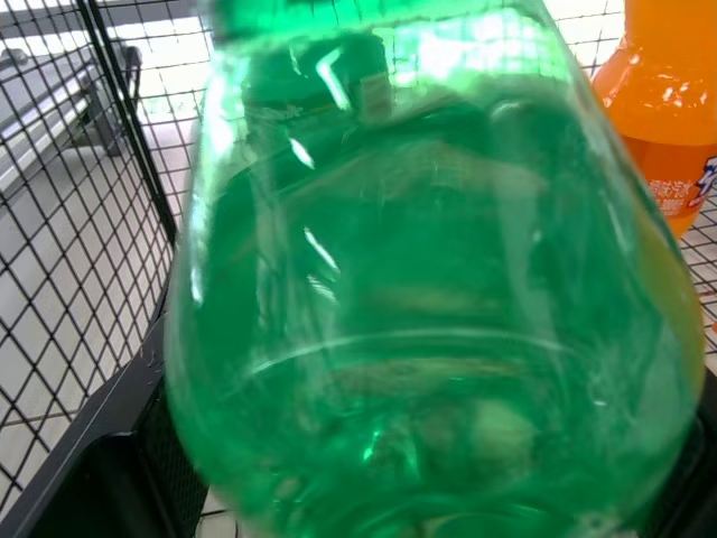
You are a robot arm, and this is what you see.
<question>I'd like the distance from the camera to the spot at pixel <160, 400>.
A) 0.13 m
B) 0.22 m
C) 0.07 m</question>
<answer>C</answer>
<question>Give me the depth of the spot at pixel <141, 404>.
A) 0.07 m
B) 0.04 m
C) 0.02 m</question>
<answer>A</answer>
